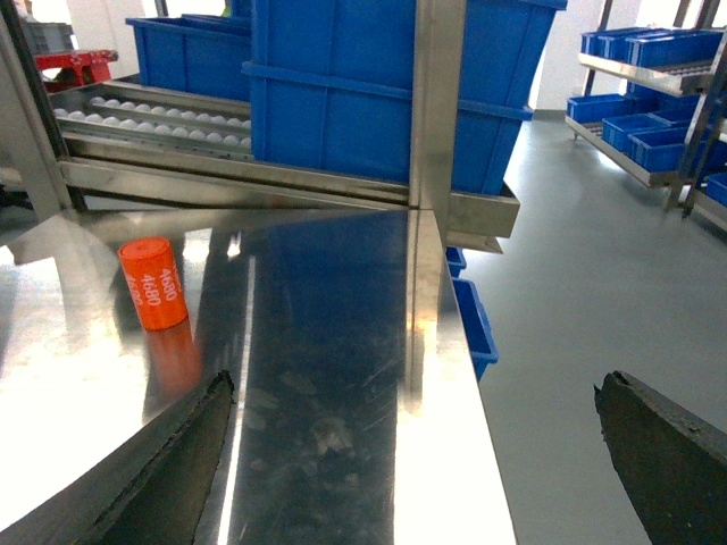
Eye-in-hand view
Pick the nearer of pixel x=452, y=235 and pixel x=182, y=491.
pixel x=182, y=491
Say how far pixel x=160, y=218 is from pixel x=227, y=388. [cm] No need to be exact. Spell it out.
seventy-one centimetres
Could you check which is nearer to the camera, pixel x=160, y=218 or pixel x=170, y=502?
pixel x=170, y=502
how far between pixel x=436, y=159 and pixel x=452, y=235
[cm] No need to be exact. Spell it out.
eighteen centimetres
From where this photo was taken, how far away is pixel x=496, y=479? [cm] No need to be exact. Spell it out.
thirty-one centimetres
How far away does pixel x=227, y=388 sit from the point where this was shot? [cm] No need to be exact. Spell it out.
ten centimetres
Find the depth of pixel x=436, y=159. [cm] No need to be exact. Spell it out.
seventy centimetres
